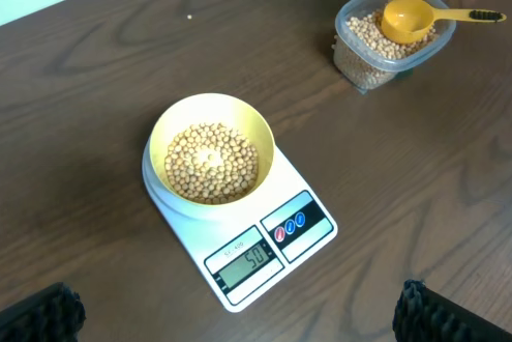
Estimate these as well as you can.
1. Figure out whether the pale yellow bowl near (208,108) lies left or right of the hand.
left
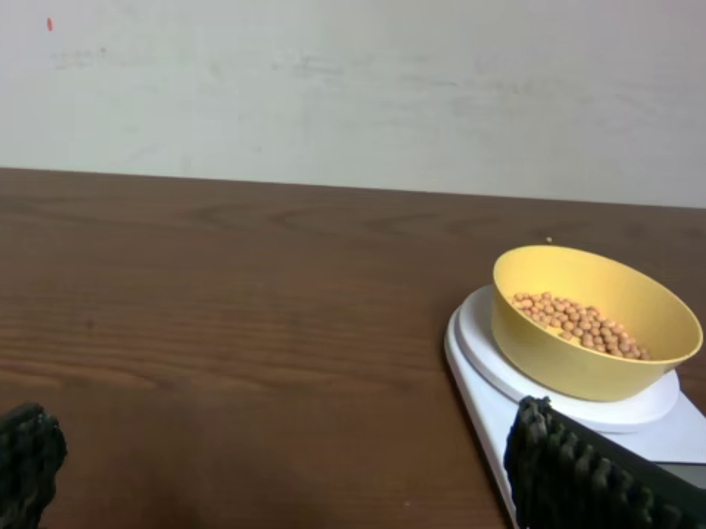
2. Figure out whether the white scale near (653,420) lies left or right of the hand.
right
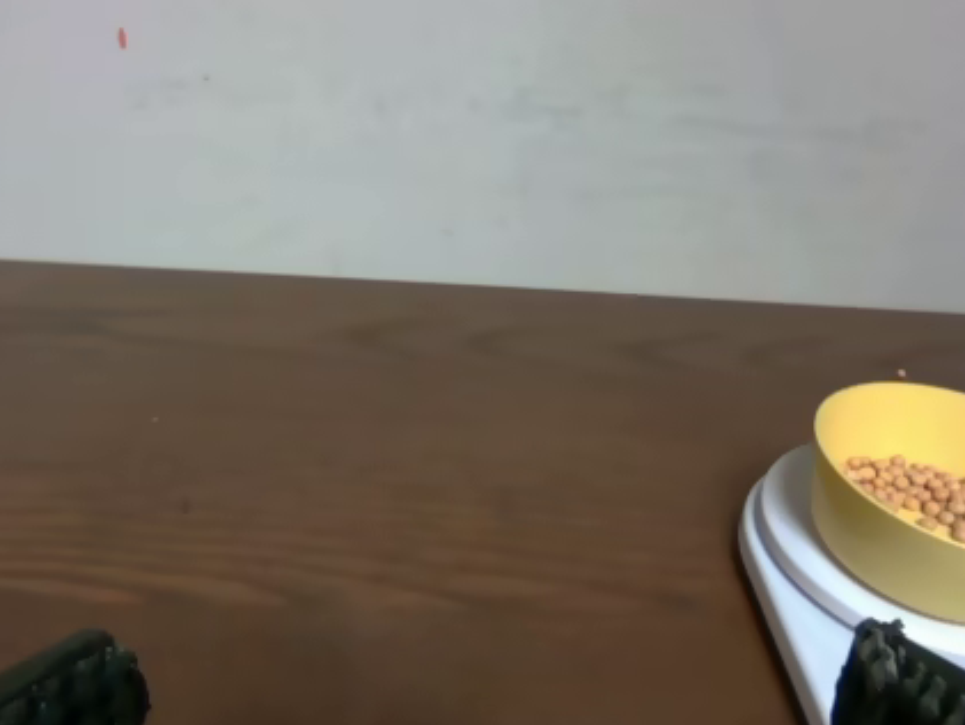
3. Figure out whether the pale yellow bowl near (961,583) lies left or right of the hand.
right
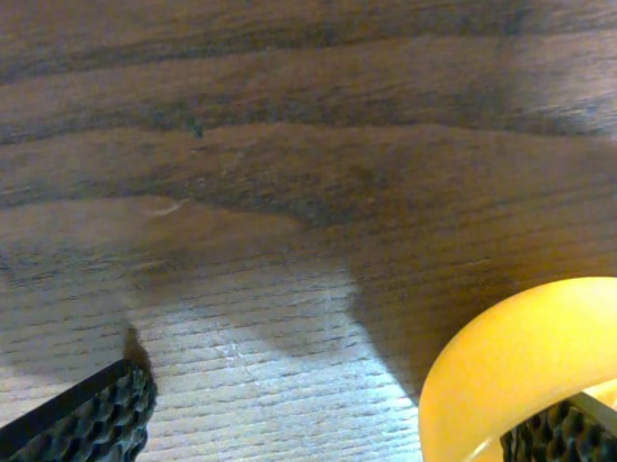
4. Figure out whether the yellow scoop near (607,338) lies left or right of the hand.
right
